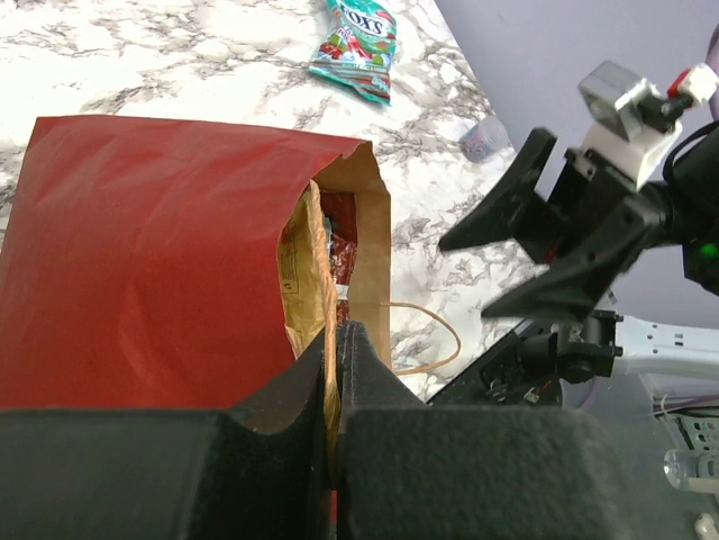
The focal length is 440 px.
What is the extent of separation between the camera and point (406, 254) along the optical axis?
0.607 m

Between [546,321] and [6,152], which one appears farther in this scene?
[6,152]

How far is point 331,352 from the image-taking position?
0.360ft

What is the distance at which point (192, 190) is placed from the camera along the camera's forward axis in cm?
18.8

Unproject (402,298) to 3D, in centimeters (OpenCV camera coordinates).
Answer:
(5.1, 3.0, 58.1)

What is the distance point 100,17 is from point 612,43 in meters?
0.717

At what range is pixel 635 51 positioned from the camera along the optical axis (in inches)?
26.36

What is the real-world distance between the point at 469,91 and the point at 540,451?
34.02 inches

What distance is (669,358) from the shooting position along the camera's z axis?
1.660ft

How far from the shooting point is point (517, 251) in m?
0.739

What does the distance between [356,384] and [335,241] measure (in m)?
0.337

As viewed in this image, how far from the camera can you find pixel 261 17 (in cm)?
59.4

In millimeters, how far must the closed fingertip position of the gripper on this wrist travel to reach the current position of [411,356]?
427

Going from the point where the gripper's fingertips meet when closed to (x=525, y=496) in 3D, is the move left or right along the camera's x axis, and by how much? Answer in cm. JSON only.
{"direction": "right", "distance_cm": 1.8}

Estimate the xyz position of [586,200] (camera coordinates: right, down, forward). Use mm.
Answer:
(159, -53, 311)

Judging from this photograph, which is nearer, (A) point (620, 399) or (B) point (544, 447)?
(B) point (544, 447)

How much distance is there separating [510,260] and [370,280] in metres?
0.373

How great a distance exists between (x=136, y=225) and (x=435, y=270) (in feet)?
1.606

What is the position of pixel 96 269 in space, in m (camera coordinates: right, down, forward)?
(-0.107, -0.003, 0.174)

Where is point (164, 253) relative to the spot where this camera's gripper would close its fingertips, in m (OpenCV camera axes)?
(-0.069, -0.027, 0.018)

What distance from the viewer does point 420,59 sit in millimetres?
753

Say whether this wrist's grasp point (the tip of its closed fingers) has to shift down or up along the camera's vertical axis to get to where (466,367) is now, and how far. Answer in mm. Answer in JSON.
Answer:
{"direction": "down", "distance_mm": 107}

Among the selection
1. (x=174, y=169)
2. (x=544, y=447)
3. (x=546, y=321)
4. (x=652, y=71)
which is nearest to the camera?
(x=544, y=447)

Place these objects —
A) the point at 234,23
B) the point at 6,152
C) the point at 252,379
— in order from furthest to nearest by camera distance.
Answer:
1. the point at 234,23
2. the point at 6,152
3. the point at 252,379

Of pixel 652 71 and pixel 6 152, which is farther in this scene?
pixel 652 71

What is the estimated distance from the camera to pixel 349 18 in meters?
0.637

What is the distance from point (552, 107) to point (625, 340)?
0.461 metres
